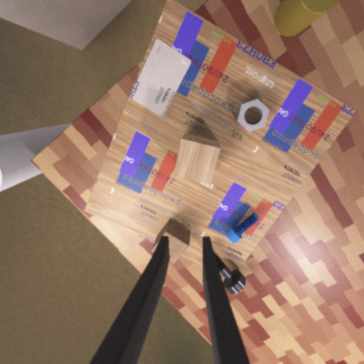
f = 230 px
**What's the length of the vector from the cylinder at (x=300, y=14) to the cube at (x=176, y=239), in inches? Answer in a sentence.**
The Euclidean distance from the cylinder at (x=300, y=14) to the cube at (x=176, y=239) measures 12.5in.

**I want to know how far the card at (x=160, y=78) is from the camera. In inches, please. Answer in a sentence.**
Measured from the camera, the card at (x=160, y=78) is 12.7in away.

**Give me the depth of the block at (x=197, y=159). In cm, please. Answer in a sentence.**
In this image, the depth of the block at (x=197, y=159) is roughly 30.3cm.

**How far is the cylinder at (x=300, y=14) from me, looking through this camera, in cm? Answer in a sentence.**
The camera is separated from the cylinder at (x=300, y=14) by 22.4cm.

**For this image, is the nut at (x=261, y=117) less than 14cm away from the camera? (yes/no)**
no

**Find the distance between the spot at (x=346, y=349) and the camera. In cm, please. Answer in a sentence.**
From where the picture was taken, the spot at (x=346, y=349) is about 46.1cm away.

